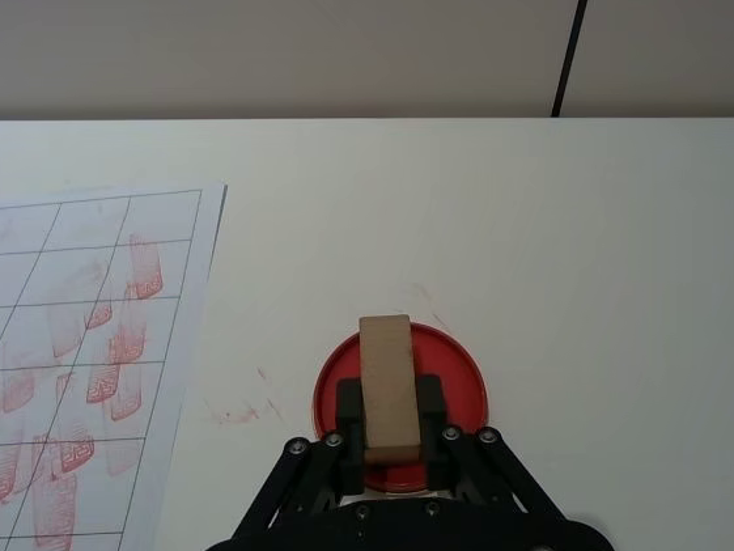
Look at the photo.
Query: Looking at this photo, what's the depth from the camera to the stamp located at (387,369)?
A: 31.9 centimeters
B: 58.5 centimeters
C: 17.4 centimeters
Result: C
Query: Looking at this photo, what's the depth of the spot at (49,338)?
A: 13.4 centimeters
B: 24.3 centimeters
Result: B
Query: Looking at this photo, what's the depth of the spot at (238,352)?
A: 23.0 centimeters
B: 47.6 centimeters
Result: A
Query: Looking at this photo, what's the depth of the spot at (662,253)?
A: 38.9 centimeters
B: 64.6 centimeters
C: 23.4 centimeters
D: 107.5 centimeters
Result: C
